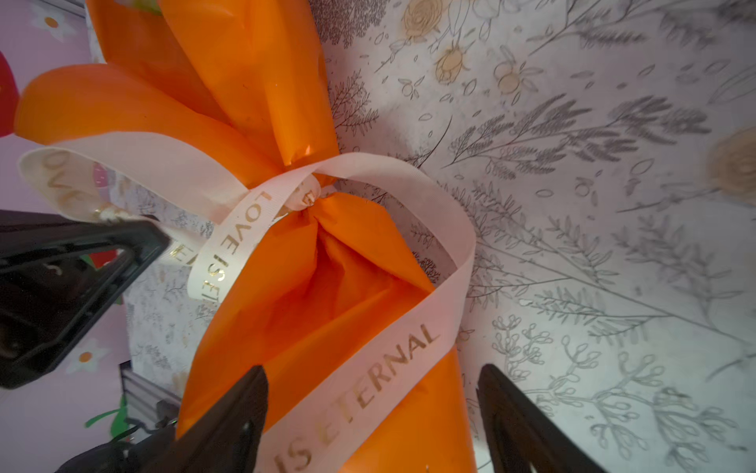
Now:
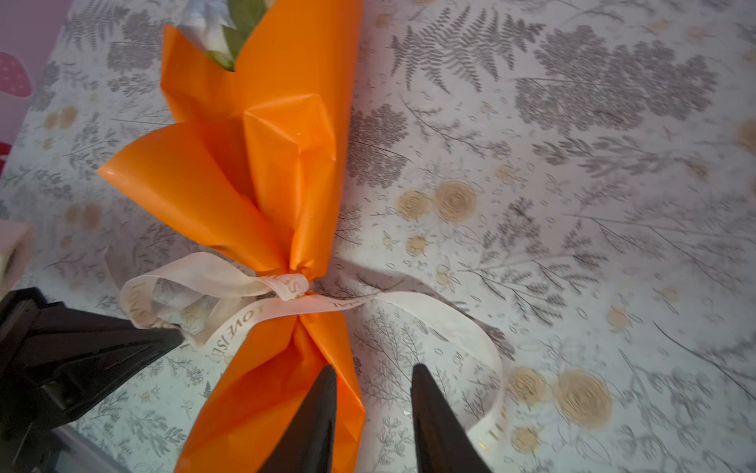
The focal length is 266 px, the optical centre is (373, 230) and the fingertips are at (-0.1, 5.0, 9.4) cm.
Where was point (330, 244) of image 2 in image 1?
[323, 117]
